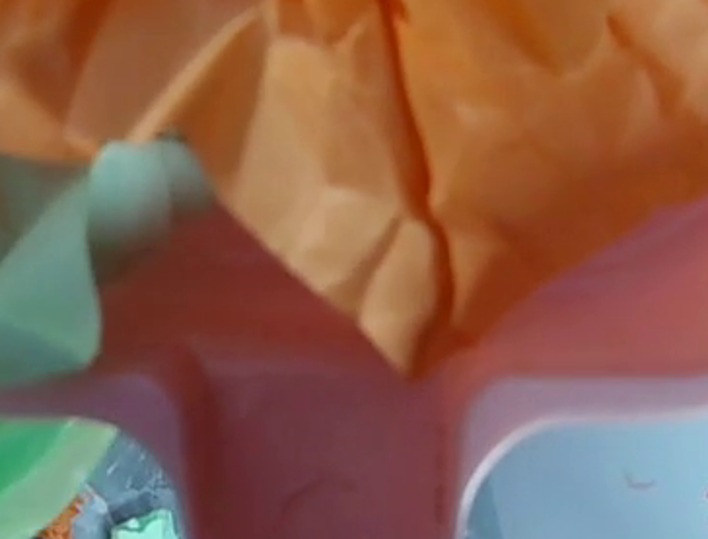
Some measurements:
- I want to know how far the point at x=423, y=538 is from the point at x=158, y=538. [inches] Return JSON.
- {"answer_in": 17.2}
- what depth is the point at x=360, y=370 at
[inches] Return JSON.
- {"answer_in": 2.7}
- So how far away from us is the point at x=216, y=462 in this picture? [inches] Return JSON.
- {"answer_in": 2.7}
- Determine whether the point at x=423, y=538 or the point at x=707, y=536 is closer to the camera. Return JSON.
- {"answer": "point at x=423, y=538"}
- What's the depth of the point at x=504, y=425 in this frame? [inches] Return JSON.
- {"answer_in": 2.7}
